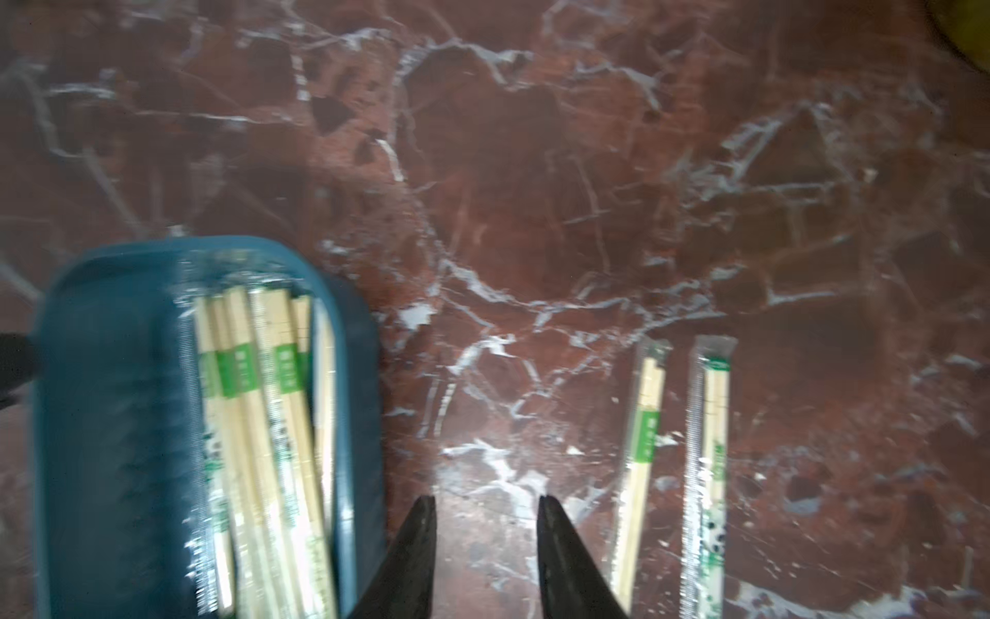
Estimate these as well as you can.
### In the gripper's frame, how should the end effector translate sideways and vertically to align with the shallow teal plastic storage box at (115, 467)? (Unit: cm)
21.4 to the left, 7.7 down

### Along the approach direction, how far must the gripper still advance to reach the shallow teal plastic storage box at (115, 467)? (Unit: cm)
7.7

